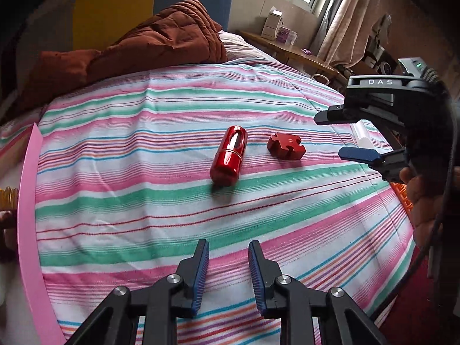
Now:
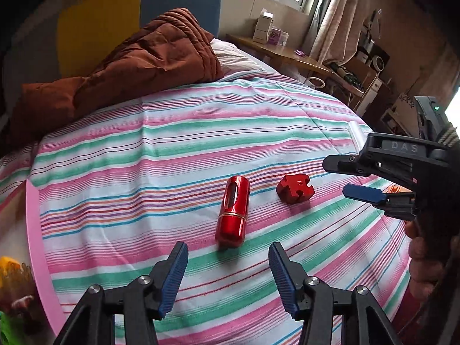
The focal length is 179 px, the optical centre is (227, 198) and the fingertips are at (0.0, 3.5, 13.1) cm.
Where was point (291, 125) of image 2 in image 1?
[287, 101]
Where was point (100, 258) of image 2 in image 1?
[86, 184]
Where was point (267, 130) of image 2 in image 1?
[263, 102]
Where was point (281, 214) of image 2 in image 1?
[271, 165]
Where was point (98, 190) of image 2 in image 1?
[97, 132]
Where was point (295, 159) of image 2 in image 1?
[288, 126]
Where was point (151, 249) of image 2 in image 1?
[135, 177]
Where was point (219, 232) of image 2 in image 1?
[214, 165]
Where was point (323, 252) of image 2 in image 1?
[314, 207]
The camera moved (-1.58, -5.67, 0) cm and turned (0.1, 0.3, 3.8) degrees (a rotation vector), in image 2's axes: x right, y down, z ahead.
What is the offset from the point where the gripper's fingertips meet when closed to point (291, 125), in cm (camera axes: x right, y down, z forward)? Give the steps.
In image 1: (287, 101)
Lens distortion: too large to triangulate
Estimated depth ≈ 28.9 cm
Right of the camera ≈ 11.6 cm
Down from the camera ≈ -13.1 cm
From the fingertips = (right, down, depth) − fingertips = (11.6, -13.1, 28.9) − (0.0, 3.5, 13.1) = (11.6, -16.6, 15.8) cm
Between the fingers? no
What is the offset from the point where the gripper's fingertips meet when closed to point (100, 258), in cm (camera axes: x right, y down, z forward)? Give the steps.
In image 1: (86, 184)
Lens distortion: too large to triangulate
Estimated depth ≈ 12.3 cm
Right of the camera ≈ -11.2 cm
Down from the camera ≈ 5.3 cm
From the fingertips = (right, down, depth) − fingertips = (-11.2, 5.3, 12.3) − (0.0, 3.5, 13.1) = (-11.2, 1.8, -0.8) cm
Between the fingers? no
